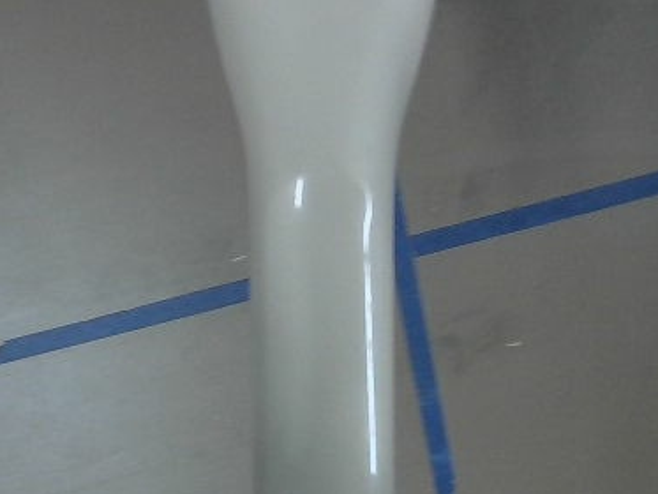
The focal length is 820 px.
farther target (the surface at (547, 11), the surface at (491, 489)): the surface at (491, 489)
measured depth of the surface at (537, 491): 39.3 cm
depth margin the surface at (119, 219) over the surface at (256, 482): 19.8 cm
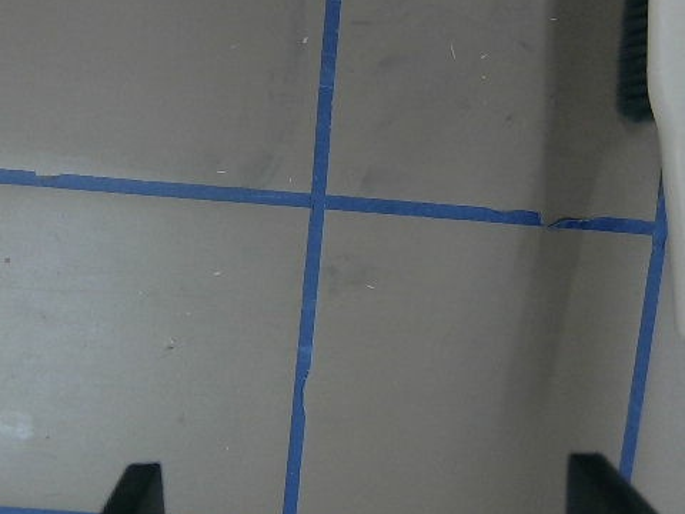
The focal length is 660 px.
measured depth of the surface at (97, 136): 42.9 cm
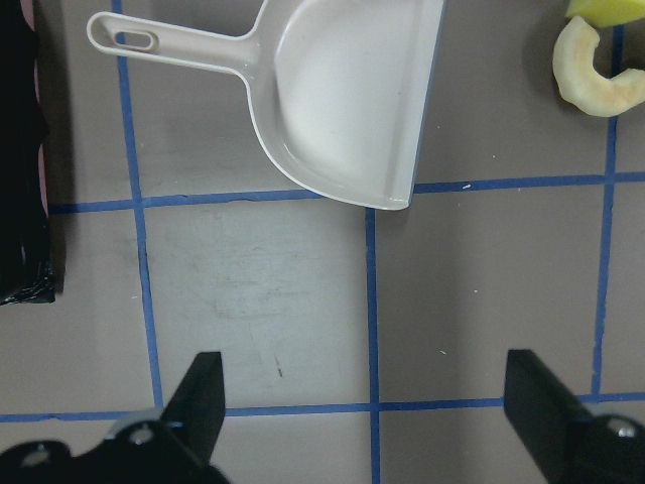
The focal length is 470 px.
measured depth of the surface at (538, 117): 46.0 cm
